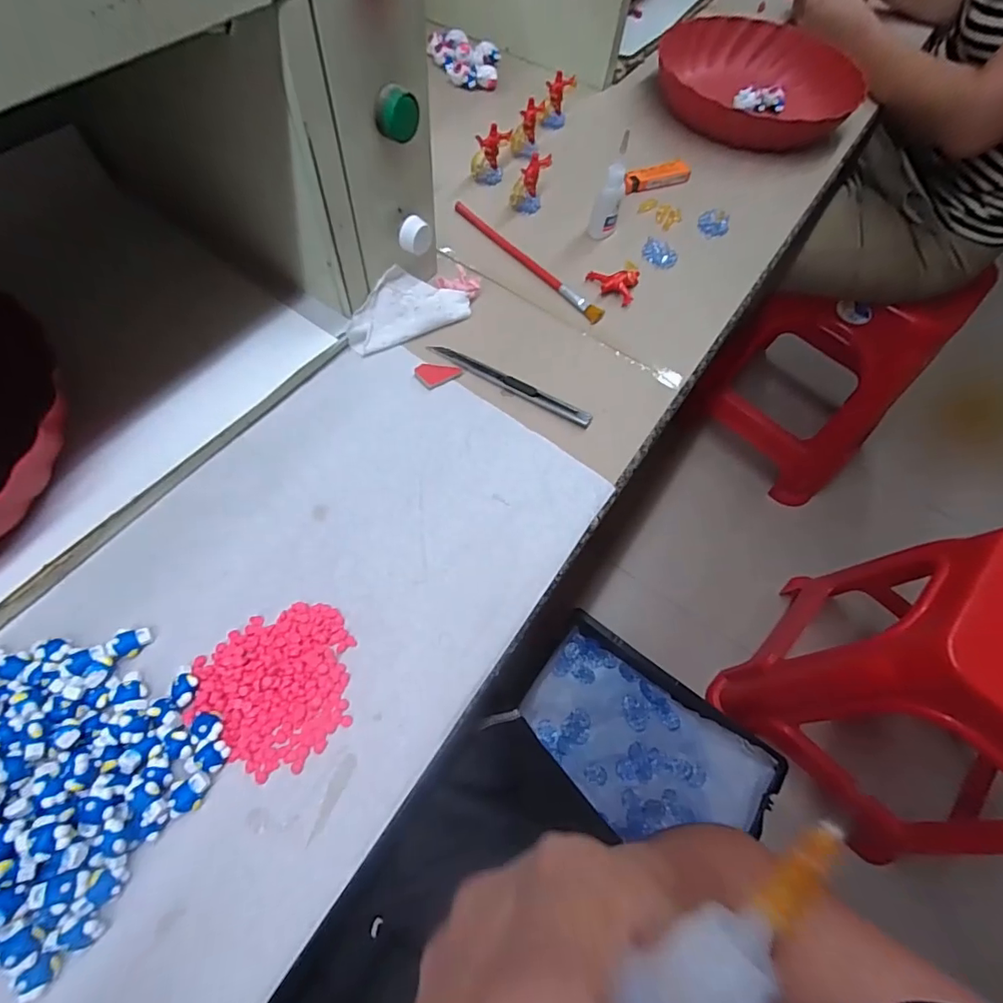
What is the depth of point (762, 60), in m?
0.59
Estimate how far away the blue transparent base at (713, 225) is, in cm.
52.8
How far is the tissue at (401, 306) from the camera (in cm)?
42.2
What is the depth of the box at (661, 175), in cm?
55.1
